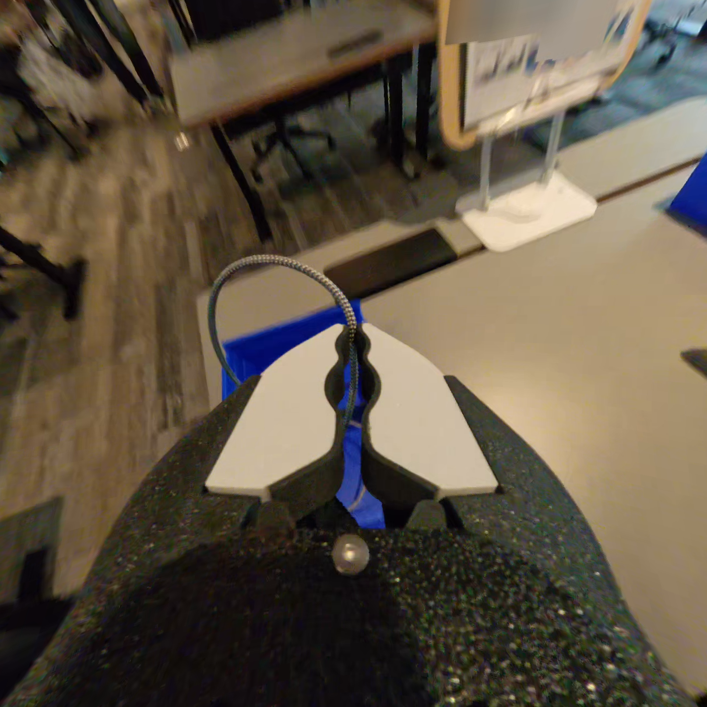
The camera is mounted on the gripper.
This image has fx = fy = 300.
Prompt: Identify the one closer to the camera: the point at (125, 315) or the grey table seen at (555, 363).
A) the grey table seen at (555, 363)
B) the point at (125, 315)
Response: A

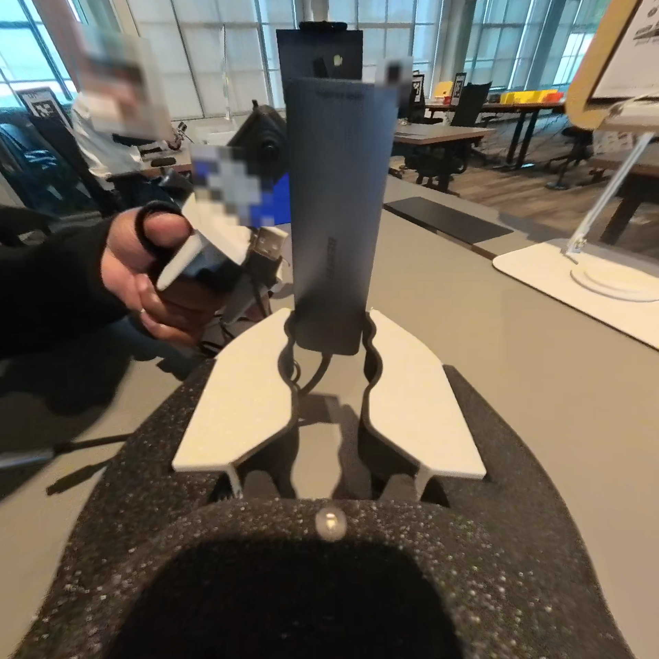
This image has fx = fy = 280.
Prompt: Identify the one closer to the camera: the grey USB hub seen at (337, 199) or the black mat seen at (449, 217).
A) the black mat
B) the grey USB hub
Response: B

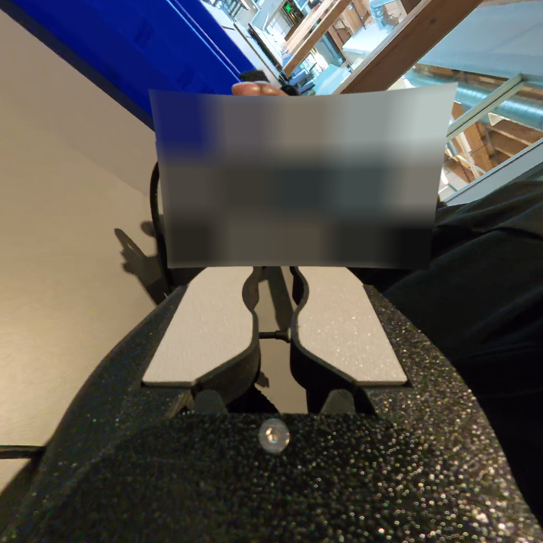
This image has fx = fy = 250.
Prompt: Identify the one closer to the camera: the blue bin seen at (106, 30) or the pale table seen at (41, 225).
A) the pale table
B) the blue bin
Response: A

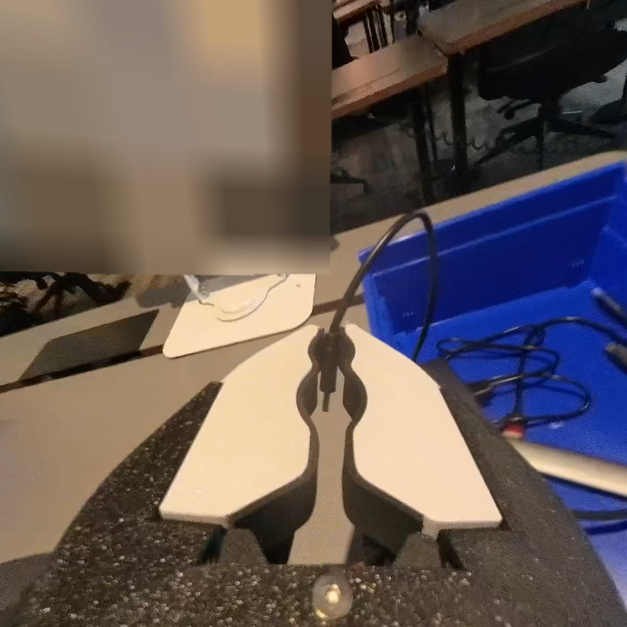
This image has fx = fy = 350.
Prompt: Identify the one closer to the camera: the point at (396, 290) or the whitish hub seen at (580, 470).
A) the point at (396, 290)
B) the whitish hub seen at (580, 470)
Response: B

